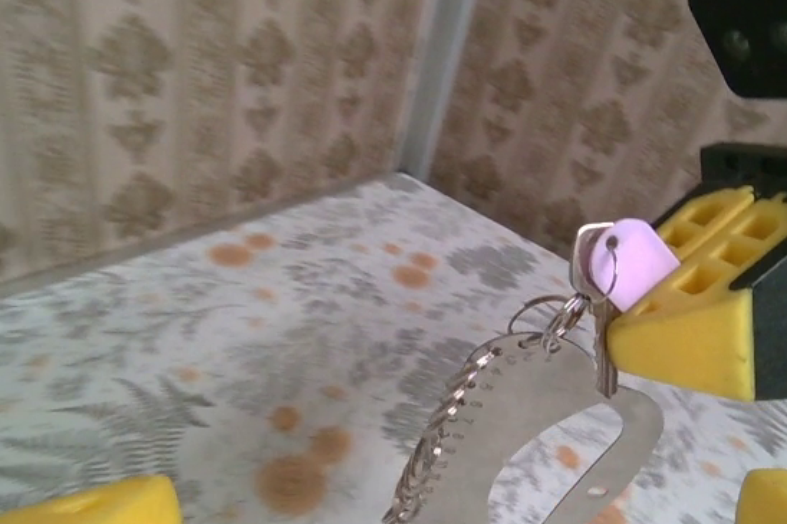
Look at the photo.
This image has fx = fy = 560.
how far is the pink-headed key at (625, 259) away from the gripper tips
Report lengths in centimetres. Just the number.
9

